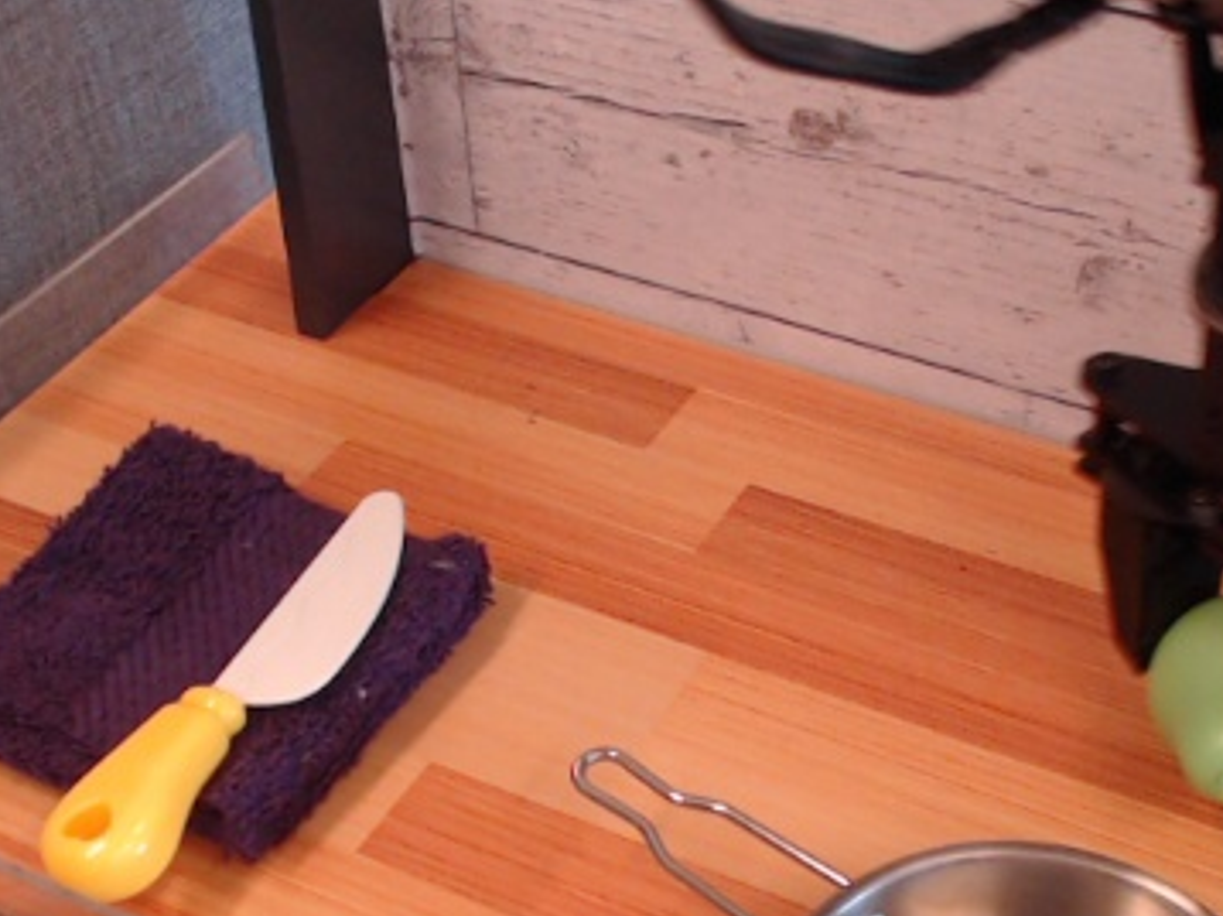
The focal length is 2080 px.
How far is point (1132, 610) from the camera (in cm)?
45.3
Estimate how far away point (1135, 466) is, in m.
0.433
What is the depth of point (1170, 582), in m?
0.451
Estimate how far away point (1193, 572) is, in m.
0.455
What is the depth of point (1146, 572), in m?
0.442
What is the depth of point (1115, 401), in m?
0.427
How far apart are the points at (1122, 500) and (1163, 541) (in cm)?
1.5
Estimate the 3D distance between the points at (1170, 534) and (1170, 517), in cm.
0.5
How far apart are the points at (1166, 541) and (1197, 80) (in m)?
0.114
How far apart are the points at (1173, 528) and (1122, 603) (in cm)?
2.3
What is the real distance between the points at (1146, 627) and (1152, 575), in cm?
1.5
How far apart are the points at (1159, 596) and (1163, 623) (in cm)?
1.0
